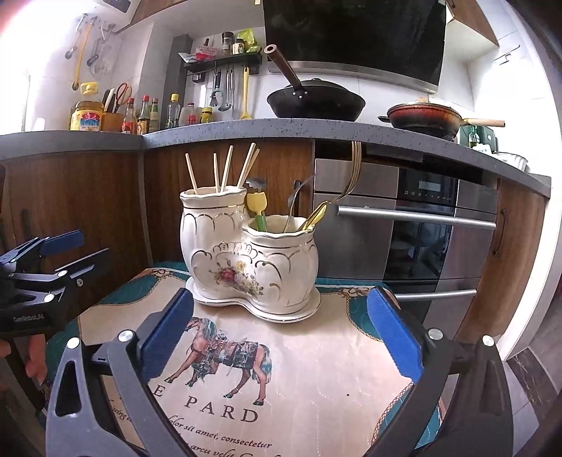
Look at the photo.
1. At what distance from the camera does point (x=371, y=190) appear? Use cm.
45.2 cm.
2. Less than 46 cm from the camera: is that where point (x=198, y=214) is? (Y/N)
Y.
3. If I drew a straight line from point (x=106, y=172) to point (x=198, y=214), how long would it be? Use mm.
382 mm.
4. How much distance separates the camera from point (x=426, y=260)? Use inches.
18.7 in.
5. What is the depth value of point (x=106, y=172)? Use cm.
38.4 cm.
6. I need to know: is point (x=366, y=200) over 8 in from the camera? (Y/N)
Y.
